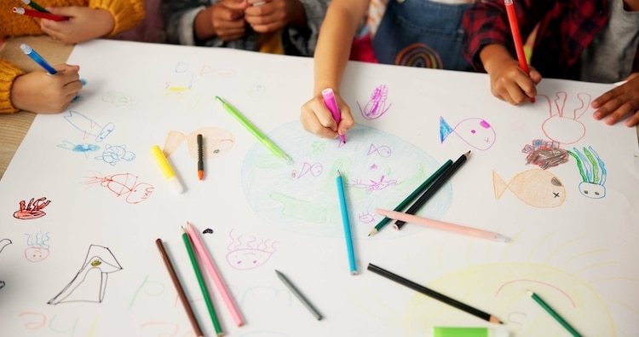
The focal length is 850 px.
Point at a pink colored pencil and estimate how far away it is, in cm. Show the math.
Pixel: (443, 225)
Edge pixels: (377, 210), (509, 239)
Apparent size = sqrt((509 - 377)^2 + (239 - 210)^2) = 135 px
Actual size ≈ 17.1 cm
Depth = focal length * actual size / apparent size = 850 * 17.1 / 135 = 107.7 cm
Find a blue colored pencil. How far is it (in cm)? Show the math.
Pixel: (346, 224)
Edge pixels: (337, 171), (354, 274)
Apparent size = sqrt((354 - 337)^2 + (274 - 171)^2) = 104 px
Actual size ≈ 12.9 cm
Depth = focal length * actual size / apparent size = 850 * 12.9 / 104 = 105.4 cm
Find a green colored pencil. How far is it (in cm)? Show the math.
Pixel: (411, 196)
Edge pixels: (368, 235), (451, 160)
Apparent size = sqrt((451 - 368)^2 + (235 - 160)^2) = 112 px
Actual size ≈ 14.7 cm
Depth = focal length * actual size / apparent size = 850 * 14.7 / 112 = 111.6 cm
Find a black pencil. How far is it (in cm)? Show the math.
Pixel: (434, 294)
Edge pixels: (369, 265), (500, 323)
Apparent size = sqrt((500 - 369)^2 + (323 - 265)^2) = 143 px
Actual size ≈ 17.0 cm
Depth = focal length * actual size / apparent size = 850 * 17.0 / 143 = 101.0 cm
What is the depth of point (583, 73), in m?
1.477
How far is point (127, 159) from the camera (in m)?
1.157
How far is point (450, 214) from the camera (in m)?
1.084
